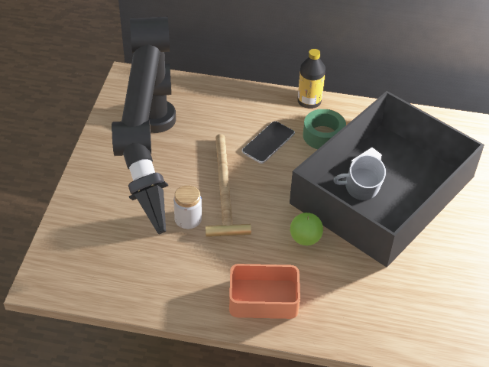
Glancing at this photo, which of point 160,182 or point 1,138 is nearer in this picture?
point 160,182

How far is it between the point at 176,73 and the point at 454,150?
0.830 m

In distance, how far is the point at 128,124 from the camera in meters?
1.997

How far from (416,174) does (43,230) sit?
96.4 centimetres

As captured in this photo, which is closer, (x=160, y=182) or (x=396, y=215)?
(x=160, y=182)

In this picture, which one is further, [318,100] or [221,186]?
[318,100]

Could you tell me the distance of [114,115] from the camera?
7.741 feet

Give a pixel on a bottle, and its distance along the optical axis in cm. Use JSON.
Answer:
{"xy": [311, 80], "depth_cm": 232.1}

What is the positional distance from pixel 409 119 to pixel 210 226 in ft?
2.048

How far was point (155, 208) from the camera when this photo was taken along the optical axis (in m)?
1.952

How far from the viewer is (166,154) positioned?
7.417ft

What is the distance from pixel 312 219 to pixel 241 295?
25.0cm

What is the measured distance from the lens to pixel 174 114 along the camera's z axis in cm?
232.0

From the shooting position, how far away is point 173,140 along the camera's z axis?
90.48 inches

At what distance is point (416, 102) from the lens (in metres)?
2.572

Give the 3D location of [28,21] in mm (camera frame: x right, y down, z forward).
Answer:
(-1052, -792, 4147)

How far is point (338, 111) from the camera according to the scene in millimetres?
2392

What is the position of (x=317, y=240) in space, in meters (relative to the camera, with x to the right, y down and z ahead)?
(0.175, 0.136, 2.035)
